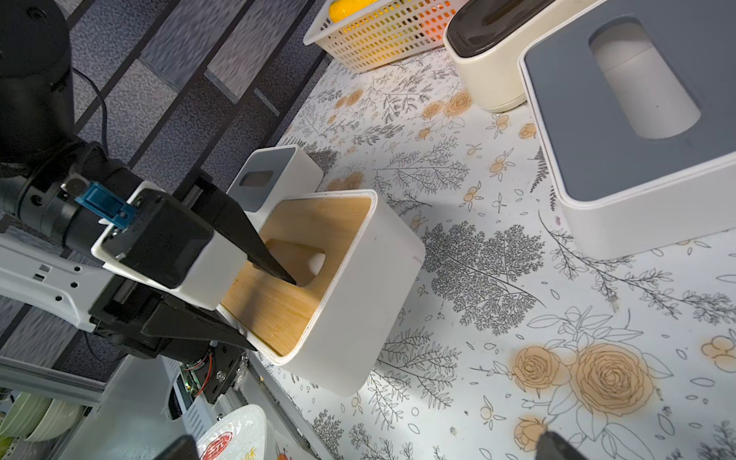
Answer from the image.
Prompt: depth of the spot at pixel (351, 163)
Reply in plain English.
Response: About 19.9 inches.

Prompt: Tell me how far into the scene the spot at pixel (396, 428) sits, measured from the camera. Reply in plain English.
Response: The depth is 10.1 inches.

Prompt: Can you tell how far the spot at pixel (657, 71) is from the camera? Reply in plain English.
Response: Around 11.2 inches.

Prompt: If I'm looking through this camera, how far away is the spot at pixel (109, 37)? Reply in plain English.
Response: 24.5 inches from the camera.

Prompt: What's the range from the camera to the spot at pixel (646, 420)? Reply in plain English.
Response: The spot at pixel (646, 420) sits about 6.9 inches away.

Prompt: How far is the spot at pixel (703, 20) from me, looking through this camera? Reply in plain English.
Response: It's 8.6 inches away.

